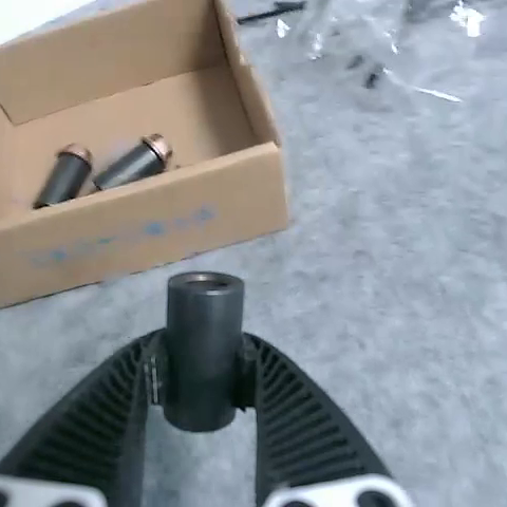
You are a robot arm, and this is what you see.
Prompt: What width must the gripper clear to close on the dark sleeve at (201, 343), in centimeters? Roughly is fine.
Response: ~2 cm.

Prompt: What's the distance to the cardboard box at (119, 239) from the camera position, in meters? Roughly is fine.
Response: ~0.21 m.

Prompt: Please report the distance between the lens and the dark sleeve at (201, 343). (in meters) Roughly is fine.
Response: ~0.11 m.

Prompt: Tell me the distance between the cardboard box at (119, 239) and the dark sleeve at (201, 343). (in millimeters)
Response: ~111 mm.

